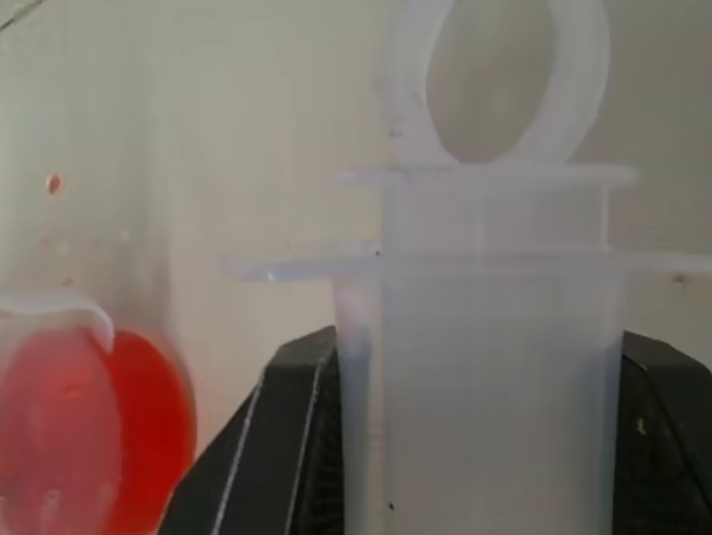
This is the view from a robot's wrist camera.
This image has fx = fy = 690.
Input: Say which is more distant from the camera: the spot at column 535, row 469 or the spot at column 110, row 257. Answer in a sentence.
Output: Comparing how far the spot at column 535, row 469 and the spot at column 110, row 257 are from the camera, the farther is the spot at column 110, row 257.
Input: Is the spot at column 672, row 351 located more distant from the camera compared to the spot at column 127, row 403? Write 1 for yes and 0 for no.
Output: 0
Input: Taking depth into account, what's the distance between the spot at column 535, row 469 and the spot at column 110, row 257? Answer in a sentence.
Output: The spot at column 535, row 469 and the spot at column 110, row 257 sit about 17.1 cm from each other.
